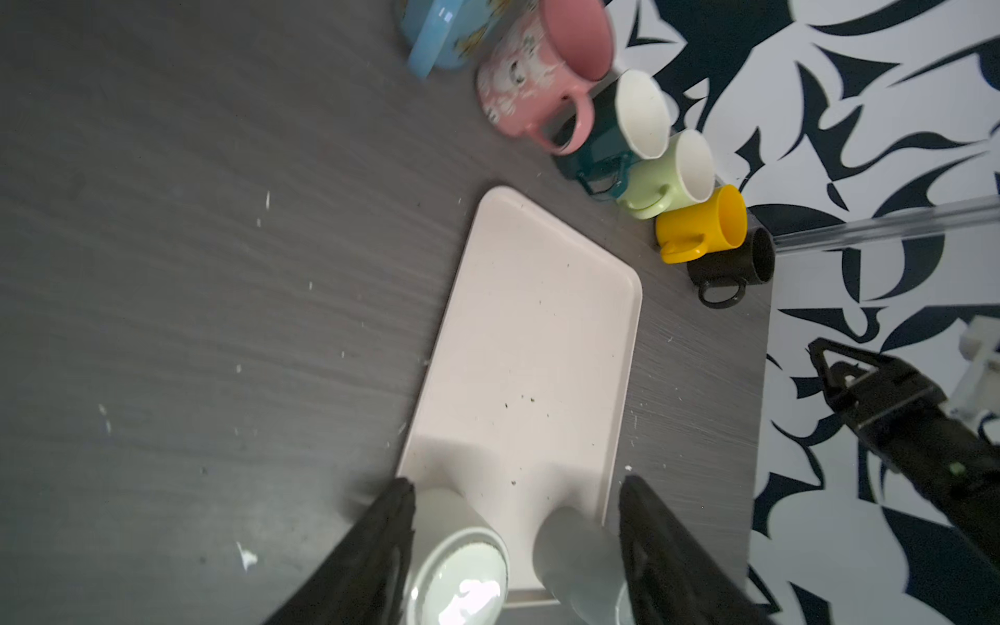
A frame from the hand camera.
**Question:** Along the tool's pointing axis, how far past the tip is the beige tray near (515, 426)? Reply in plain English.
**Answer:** Counting only the direction the gripper points, the beige tray near (515, 426) is ahead of the jaw tips by 22.0 cm.

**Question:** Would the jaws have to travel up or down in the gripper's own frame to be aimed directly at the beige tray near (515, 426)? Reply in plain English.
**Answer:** For pointing at the beige tray near (515, 426), the required vertical shift in the gripper frame is down.

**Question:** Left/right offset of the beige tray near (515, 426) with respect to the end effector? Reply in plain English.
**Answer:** The lateral shift required before the jaws line up with the beige tray near (515, 426) is 0.7 cm to the right.

